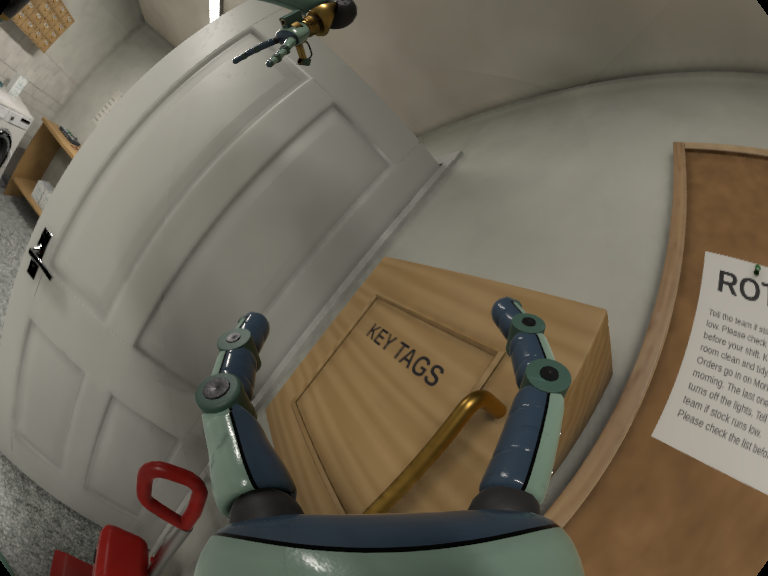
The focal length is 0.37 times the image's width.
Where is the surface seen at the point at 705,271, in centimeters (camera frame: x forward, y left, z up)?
(15.6, -33.4, 1.7)

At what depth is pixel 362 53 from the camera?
1015 millimetres

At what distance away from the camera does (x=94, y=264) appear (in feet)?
1.475

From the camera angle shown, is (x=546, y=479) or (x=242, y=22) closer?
(x=546, y=479)

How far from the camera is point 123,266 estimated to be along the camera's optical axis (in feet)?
1.631

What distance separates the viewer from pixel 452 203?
0.643 metres

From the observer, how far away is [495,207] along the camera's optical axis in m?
0.515

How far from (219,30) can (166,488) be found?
143.2 cm

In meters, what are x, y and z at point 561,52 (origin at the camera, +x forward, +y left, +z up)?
(0.521, -0.532, 0.706)

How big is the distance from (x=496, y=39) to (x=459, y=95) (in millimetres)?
337

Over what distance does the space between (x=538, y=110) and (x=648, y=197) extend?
569 mm

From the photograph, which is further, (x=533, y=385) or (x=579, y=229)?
(x=579, y=229)

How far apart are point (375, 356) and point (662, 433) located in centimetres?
29.0

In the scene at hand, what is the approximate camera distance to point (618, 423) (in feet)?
0.530

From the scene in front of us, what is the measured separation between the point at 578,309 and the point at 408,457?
0.163m

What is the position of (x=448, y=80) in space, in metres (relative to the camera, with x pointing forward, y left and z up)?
(0.916, -0.261, 0.840)

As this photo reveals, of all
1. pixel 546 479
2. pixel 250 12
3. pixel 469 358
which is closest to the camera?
pixel 546 479

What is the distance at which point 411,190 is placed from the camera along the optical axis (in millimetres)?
811

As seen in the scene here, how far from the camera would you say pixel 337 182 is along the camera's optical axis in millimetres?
714

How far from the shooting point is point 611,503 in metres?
0.126

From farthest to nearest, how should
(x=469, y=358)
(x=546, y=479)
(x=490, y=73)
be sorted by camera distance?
(x=490, y=73) → (x=469, y=358) → (x=546, y=479)

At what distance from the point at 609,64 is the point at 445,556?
3.316ft

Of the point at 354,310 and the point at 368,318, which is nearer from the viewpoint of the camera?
the point at 368,318
